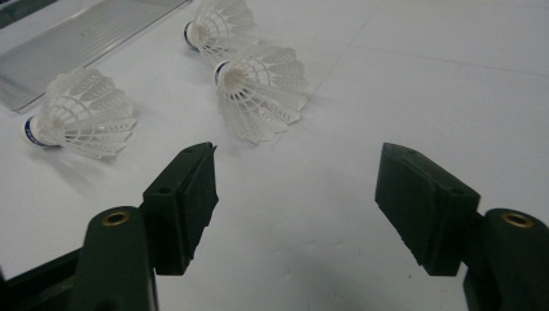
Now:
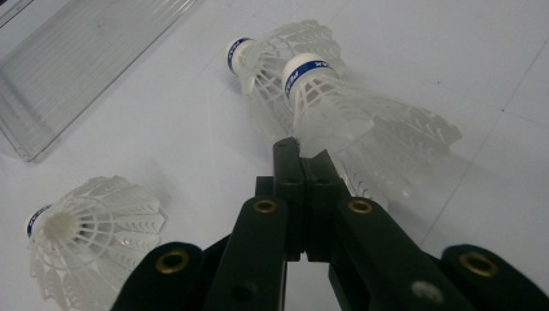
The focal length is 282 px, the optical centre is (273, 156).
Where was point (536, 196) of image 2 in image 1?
[367, 75]
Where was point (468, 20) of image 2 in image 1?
[331, 14]
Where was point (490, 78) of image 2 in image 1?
[343, 35]
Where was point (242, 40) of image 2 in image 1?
[191, 22]
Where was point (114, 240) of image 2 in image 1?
[93, 140]
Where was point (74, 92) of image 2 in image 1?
[59, 71]
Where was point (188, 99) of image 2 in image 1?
[155, 64]
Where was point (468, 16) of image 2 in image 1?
[331, 13]
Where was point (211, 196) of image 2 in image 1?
[172, 105]
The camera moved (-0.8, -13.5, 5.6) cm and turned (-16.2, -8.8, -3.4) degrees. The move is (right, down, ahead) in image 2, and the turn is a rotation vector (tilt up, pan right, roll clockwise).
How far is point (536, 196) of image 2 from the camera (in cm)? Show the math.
Match in image 1: (367, 75)
Lens distortion: small
With the camera's turn undone = (367, 75) rotated by (16.2, 8.8, 3.4) degrees = (444, -23)
Disparity in y = -23 - 196 = -219 px
Pixels from centre = -23 - 156 = -179 px
Depth = (focal length * move down - pixels from centre * move ahead) / disparity = (282 * (-13.5) - (-179) * 5.6) / (-219) = (-3807 - (-1002.4)) / (-219) = -2804.6 / (-219) = 12.8 cm
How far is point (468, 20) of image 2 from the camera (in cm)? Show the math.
Match in image 1: (331, 14)
Lens distortion: small
With the camera's turn undone = (331, 14) rotated by (16.2, 8.8, 3.4) degrees = (411, -112)
Disparity in y = -112 - 20 = -132 px
Pixels from centre = -112 - 156 = -268 px
Depth = (focal length * move down - pixels from centre * move ahead) / disparity = (282 * (-13.5) - (-268) * 5.6) / (-132) = (-3807 - (-1500.8)) / (-132) = -2306.2 / (-132) = 17.5 cm
